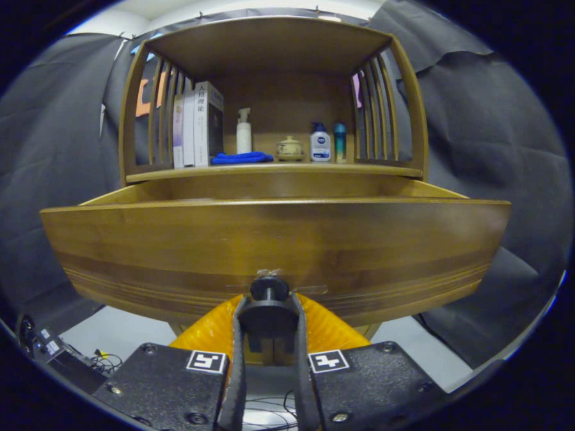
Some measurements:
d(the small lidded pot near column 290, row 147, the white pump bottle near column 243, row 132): 0.15 m.
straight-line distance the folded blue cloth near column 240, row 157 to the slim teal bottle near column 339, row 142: 0.32 m.
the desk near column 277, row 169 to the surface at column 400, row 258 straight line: 0.22 m.
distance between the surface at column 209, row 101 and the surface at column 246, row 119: 0.15 m.
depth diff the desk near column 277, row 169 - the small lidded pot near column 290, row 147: -0.24 m.
